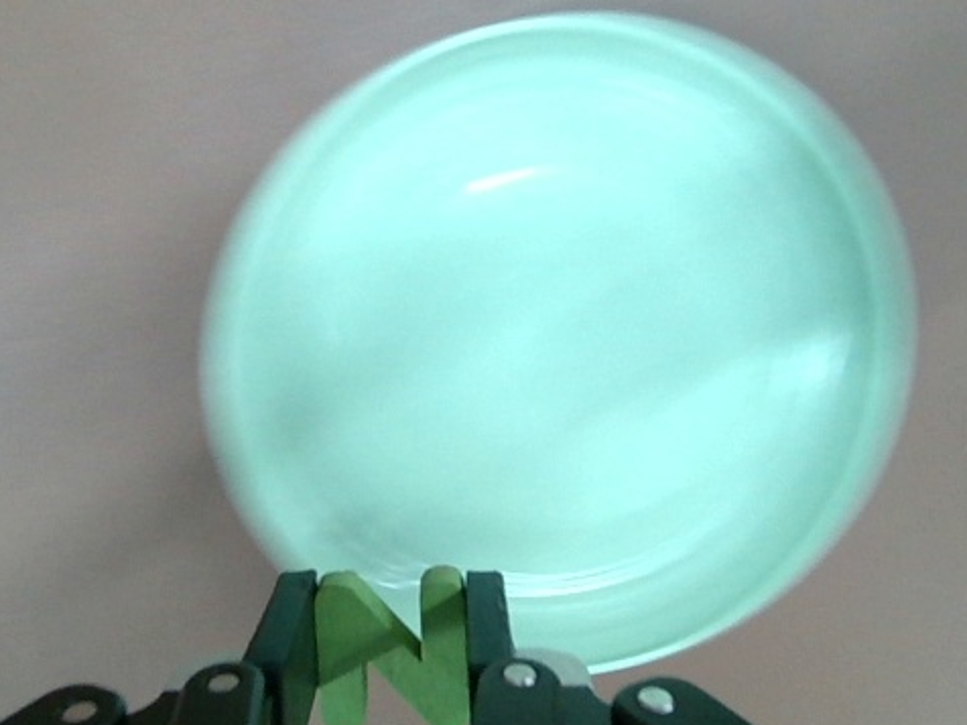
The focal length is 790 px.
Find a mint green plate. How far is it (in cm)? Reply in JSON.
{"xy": [561, 315], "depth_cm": 24.5}
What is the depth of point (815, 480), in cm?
24.9
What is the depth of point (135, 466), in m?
0.253
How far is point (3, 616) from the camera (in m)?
0.264
